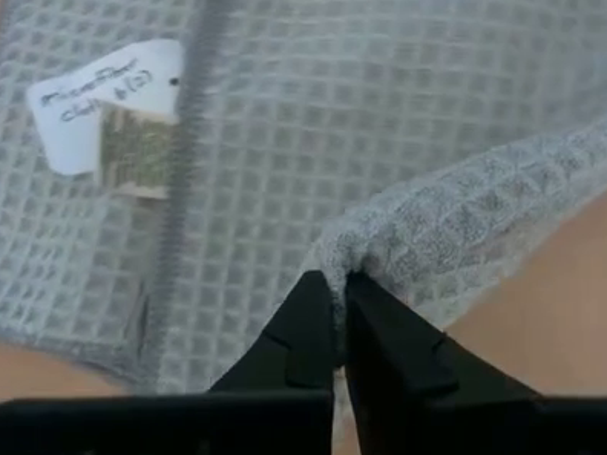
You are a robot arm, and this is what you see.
(1) For this image, determine the depth of the white label at column 104, row 104.
Solution: 16.1 cm
(2) How far away from the viewer does point column 437, row 37 sit?
Solution: 15.1 cm
(3) Range to point column 141, row 221?
Solution: 15.5 cm
(4) Distance, point column 471, row 23 to the white label at column 104, row 104?
Solution: 11.9 cm
(5) From point column 141, row 221, how far is point column 437, row 37?
Solution: 10.8 cm
(6) Where along the depth axis is point column 189, row 52, counting from the camera?
Solution: 16.0 cm
(7) At what distance from the camera does point column 172, row 238 appear?
Solution: 15.3 cm
